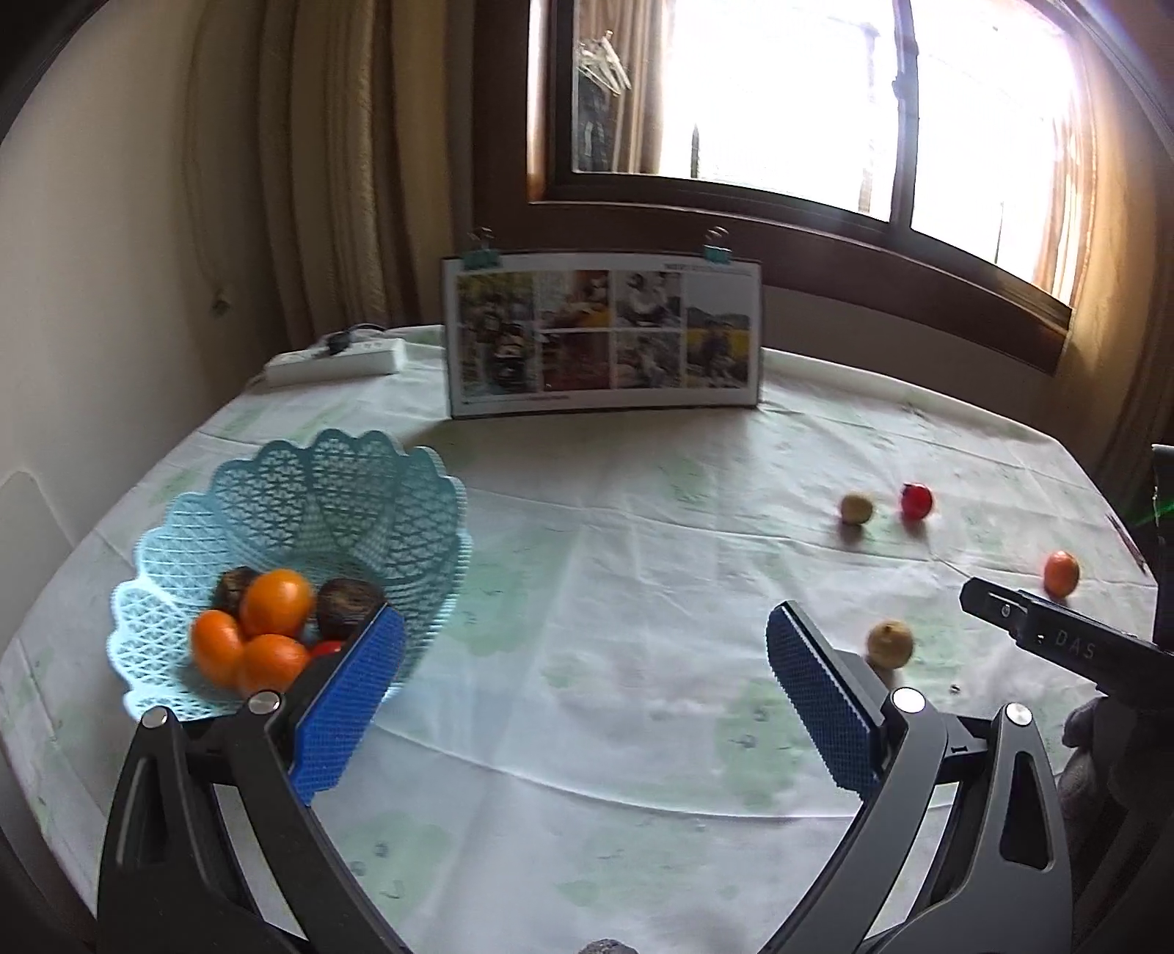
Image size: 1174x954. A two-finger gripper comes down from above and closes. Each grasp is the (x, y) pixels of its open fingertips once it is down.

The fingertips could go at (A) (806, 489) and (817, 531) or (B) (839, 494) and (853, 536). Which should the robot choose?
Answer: B

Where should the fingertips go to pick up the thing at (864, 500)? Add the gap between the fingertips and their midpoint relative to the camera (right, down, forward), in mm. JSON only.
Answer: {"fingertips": [[830, 507], [879, 522]], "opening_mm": 41, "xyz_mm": [196, 24, 280]}

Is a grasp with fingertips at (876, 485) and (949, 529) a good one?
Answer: Yes

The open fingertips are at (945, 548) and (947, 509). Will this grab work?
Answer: No

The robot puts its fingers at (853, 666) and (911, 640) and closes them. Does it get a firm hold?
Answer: Yes

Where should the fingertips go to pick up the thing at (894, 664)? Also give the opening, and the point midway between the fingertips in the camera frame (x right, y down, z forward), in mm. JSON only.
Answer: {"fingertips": [[853, 625], [914, 682]], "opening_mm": 51, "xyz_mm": [162, 92, 189]}

